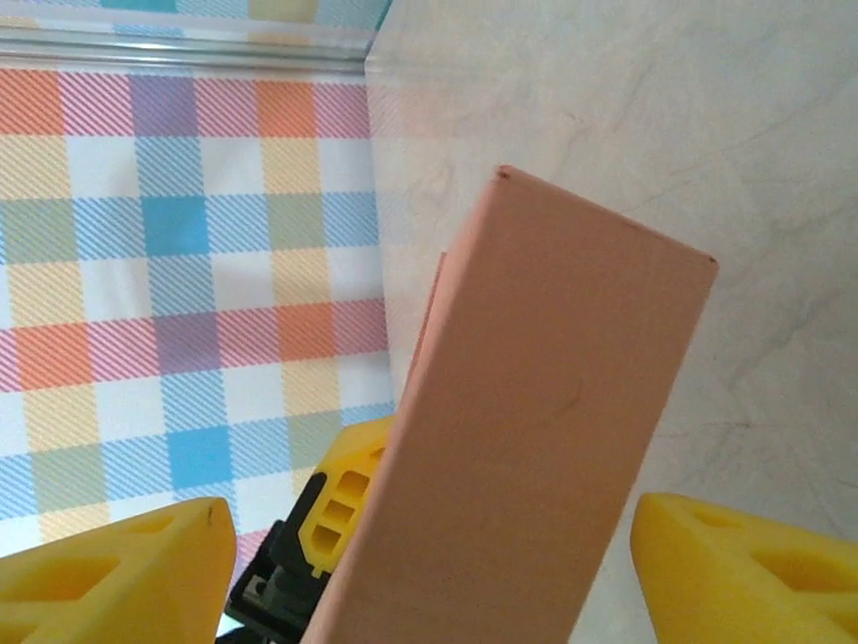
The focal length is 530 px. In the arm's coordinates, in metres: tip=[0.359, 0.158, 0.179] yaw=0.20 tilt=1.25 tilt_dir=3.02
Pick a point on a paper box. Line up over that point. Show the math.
Paper box: pixel (536, 430)
Going straight down, the gripper lands at: (431, 522)
Error right in the picture ≈ 0.009 m
Error up in the picture ≈ 0.018 m
Picture right, in the arm's axes = (cos(yaw), sin(yaw)) = (cos(0.20), sin(0.20)) = (0.980, 0.199)
Picture up, in the arm's axes = (-sin(yaw), cos(yaw)) = (-0.199, 0.980)
Move = error right × picture right + error up × picture up = 0.009 × (0.980, 0.199) + 0.018 × (-0.199, 0.980) = (0.005, 0.019) m
Target = tip + move = (0.359, 0.158) + (0.005, 0.019) = (0.364, 0.177) m
Distance to move = √(0.005² + 0.019²) = 0.01965 m
Lined up before the move (within 0.02 m)? 0.01965 < 0.02, so yes
